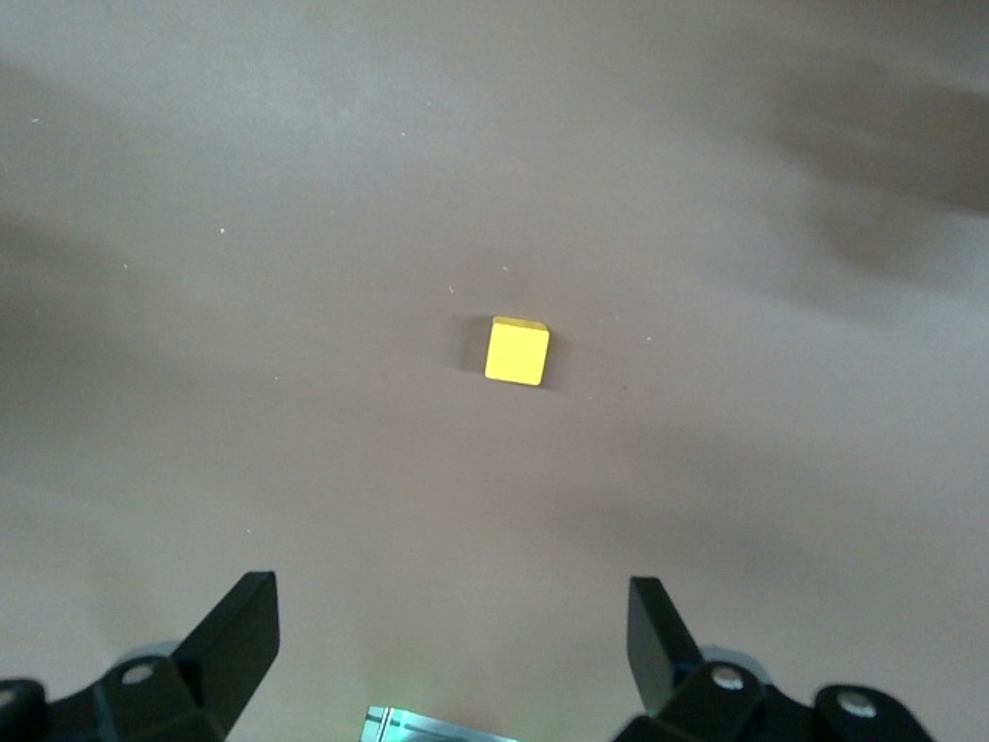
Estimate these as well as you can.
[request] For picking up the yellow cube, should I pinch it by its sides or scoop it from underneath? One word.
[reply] pinch
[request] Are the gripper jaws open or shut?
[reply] The jaws are wide open.
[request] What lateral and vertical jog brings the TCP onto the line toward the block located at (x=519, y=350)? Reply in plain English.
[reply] Go 1.3in to the right and 1.5in up.
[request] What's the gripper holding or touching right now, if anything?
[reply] nothing
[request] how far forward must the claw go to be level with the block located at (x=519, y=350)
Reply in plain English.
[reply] About 14.6in along the axis.
